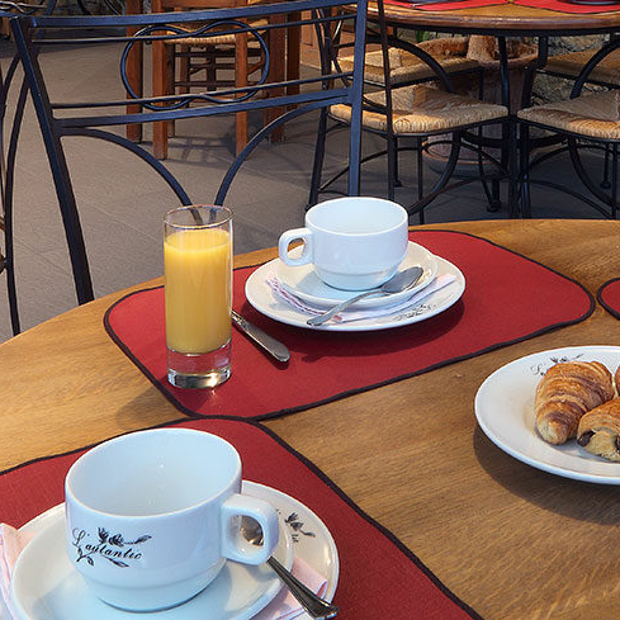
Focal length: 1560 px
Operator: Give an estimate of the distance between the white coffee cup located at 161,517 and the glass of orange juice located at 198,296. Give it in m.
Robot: Around 0.355 m, point to point.
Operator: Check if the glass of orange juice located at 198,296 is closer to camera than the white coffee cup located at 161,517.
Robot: nope
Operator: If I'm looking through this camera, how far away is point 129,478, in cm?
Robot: Point 129,478 sits about 80.4 cm away.
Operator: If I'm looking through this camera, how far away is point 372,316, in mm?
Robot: That's 1168 mm.
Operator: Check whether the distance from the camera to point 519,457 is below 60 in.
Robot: yep
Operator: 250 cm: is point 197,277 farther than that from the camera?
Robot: nope
